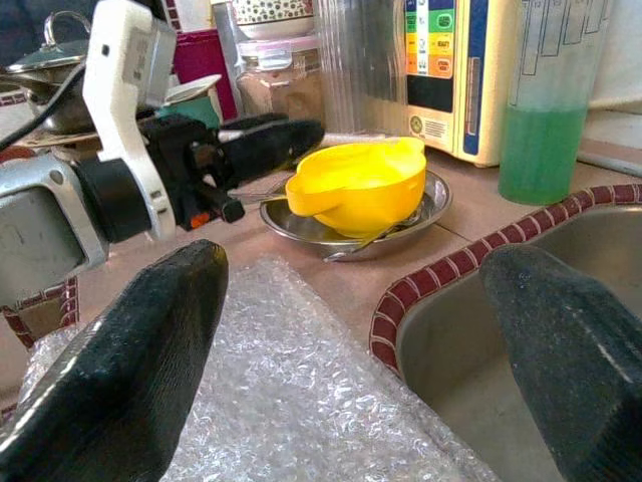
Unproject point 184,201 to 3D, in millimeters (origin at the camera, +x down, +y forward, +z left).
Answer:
(-20, 224, 75)

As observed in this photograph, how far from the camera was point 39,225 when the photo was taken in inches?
7.08

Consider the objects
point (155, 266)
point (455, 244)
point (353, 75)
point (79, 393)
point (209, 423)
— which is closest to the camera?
point (79, 393)

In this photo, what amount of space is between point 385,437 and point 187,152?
0.173 meters

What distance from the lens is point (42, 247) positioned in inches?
7.17

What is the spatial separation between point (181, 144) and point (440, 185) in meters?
0.211

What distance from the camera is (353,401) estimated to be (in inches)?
6.97

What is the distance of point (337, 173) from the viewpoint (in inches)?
14.62

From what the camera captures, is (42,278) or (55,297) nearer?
(42,278)

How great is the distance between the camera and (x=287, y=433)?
6.66 inches

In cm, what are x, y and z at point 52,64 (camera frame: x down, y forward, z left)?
(-23.6, 55.2, 36.4)

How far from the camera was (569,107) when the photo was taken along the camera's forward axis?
303mm

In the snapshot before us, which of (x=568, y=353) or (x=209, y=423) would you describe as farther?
(x=209, y=423)

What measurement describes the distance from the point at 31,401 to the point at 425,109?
42.4 centimetres

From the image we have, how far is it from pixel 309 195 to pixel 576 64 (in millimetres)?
213

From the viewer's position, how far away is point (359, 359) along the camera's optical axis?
0.649ft

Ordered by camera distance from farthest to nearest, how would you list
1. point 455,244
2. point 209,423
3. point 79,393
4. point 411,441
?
point 455,244
point 209,423
point 411,441
point 79,393

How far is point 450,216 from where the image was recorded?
0.348 m

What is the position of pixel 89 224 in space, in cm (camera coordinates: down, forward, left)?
(-0.6, 19.3, 11.0)

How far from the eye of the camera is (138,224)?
0.209 m

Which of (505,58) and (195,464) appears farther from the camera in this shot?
(505,58)

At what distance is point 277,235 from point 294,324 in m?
0.140
